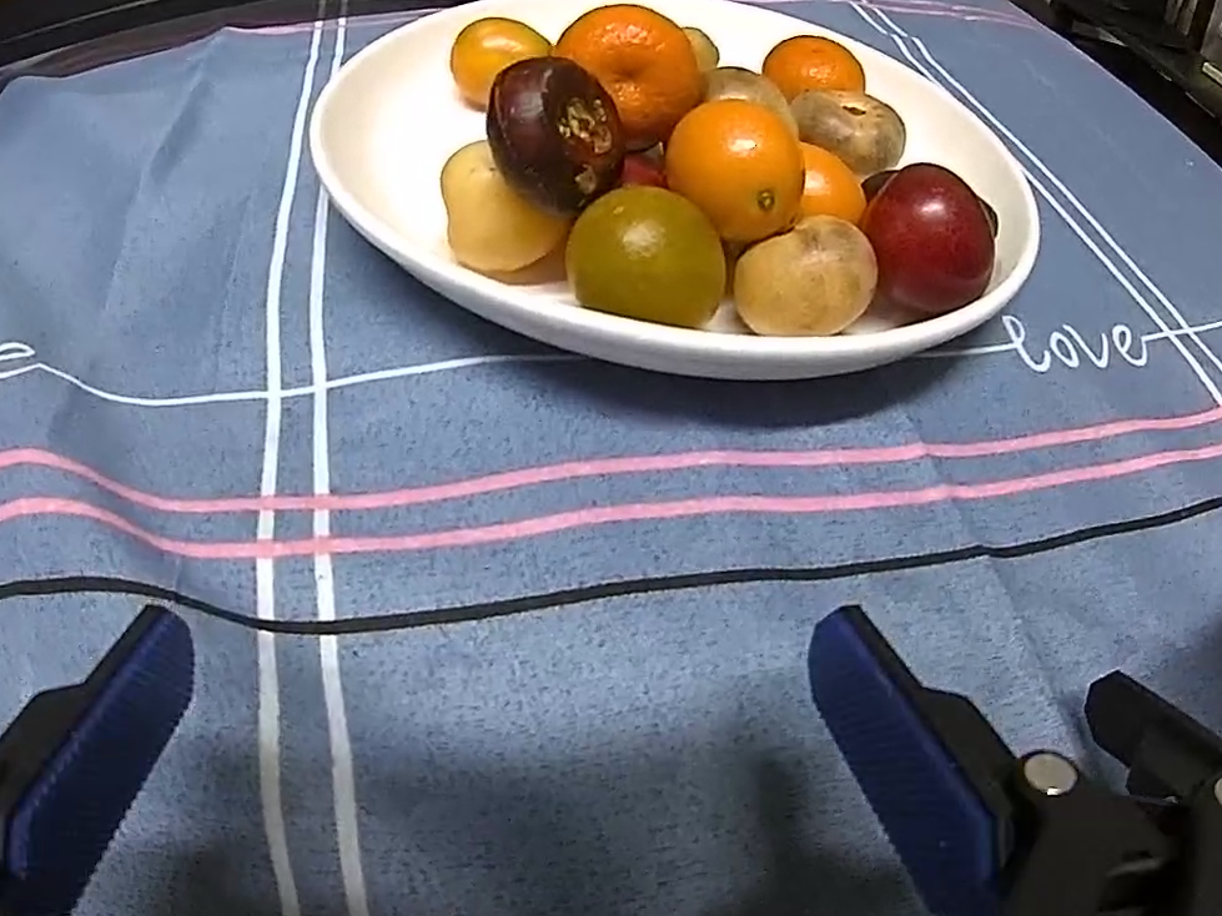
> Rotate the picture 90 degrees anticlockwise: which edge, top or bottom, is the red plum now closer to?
top
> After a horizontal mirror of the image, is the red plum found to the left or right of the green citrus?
left
